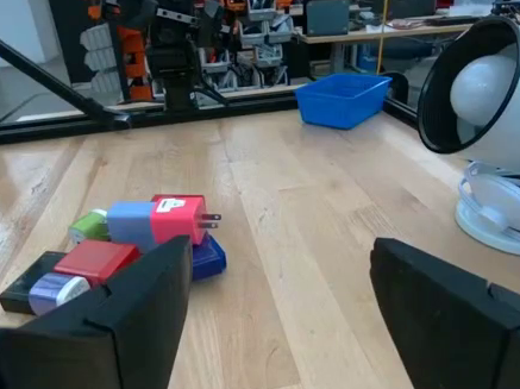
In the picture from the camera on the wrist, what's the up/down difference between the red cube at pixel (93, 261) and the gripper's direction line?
down 11.8cm
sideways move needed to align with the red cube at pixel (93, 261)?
left 13.6cm
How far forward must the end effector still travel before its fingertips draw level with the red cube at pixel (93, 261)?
roughly 18.4cm
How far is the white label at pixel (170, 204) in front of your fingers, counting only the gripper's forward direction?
roughly 21.7cm
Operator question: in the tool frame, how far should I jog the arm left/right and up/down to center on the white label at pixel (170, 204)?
left 7.4cm, down 8.0cm
